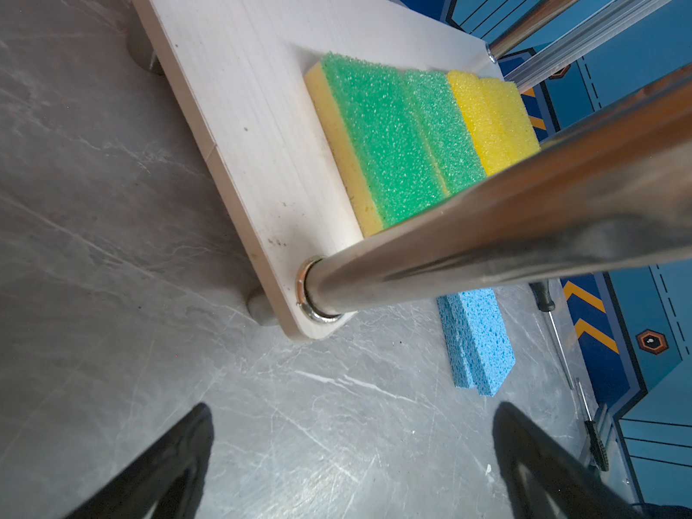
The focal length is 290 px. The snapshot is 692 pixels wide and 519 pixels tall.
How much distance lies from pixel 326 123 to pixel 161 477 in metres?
0.16

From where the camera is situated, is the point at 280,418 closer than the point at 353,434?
Yes

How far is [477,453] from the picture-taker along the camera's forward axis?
0.976 ft

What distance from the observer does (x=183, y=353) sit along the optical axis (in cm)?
15.6

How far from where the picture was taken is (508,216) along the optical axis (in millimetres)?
69

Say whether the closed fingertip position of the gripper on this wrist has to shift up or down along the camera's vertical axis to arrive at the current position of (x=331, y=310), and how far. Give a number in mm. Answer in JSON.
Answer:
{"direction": "up", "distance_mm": 28}

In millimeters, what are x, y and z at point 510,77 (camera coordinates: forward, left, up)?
(697, -407, 420)

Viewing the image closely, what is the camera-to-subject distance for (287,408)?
184mm

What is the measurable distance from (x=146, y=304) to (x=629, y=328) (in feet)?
2.74

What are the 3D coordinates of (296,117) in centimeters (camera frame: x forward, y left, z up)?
(15.6, 2.7, 7.1)

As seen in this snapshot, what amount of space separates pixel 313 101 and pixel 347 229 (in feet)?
0.23

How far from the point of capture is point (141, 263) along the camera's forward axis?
153 mm

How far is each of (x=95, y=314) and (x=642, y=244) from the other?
193 mm

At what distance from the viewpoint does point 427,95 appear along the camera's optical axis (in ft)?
0.71

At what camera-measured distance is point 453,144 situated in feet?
0.75

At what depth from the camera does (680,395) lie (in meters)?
0.55

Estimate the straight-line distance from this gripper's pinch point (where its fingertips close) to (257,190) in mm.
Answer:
95

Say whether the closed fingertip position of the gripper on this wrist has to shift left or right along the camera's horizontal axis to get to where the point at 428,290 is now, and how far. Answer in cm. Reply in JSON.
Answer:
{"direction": "right", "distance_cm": 2.4}

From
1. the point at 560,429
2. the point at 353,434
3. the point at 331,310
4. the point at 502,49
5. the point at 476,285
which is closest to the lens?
the point at 476,285

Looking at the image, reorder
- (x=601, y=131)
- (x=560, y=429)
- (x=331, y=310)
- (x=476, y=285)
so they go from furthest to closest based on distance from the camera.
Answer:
(x=560, y=429), (x=331, y=310), (x=476, y=285), (x=601, y=131)

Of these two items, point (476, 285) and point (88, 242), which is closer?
point (476, 285)

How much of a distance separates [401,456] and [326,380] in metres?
0.09

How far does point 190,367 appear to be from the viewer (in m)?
0.16

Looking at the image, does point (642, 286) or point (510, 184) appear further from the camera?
point (642, 286)

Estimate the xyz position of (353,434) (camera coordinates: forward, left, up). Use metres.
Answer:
(0.210, -0.006, -0.117)

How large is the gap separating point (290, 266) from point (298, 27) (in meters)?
0.14

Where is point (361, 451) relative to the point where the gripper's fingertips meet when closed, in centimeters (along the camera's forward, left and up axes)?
(11.6, -0.9, -8.0)
